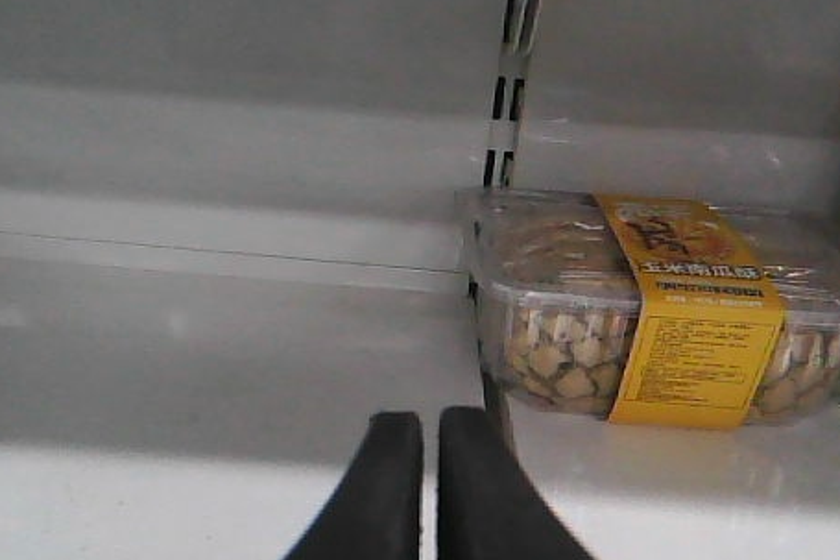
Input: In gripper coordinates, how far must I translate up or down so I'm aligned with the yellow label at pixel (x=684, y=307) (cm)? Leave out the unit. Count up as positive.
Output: -12.3
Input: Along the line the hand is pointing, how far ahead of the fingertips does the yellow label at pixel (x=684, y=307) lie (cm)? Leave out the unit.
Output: 31.9
